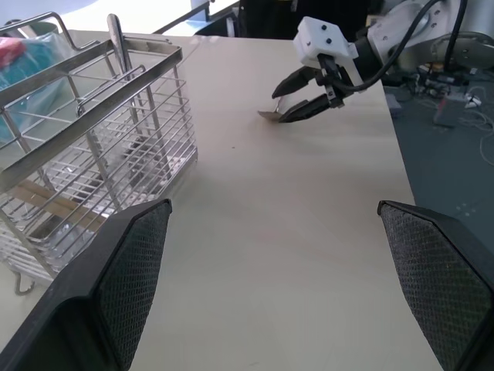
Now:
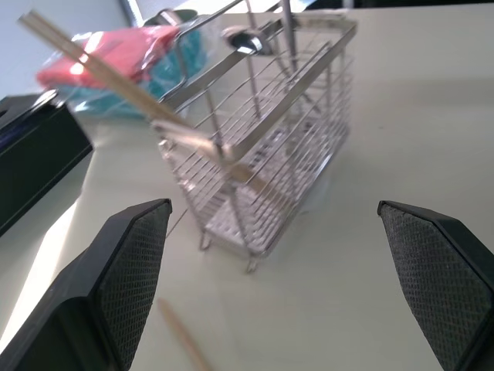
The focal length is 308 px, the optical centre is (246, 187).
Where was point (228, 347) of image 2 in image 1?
out of view
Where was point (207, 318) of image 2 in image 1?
out of view
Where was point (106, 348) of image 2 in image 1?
on the gripper
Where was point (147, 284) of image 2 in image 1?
on the gripper
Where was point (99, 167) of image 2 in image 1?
out of view
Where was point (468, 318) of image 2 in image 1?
on the gripper
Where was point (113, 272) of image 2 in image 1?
on the gripper
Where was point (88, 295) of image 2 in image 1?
on the gripper
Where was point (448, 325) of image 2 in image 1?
on the gripper
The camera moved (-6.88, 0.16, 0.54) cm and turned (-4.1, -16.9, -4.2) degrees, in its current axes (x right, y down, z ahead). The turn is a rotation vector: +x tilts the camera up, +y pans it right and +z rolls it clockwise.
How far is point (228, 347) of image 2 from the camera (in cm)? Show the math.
Match in image 1: out of view, so can't triangulate
Depth by eye ~ 22.4 cm
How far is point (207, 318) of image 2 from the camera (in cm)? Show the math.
Match in image 1: out of view, so can't triangulate
Depth by eye ~ 24.3 cm
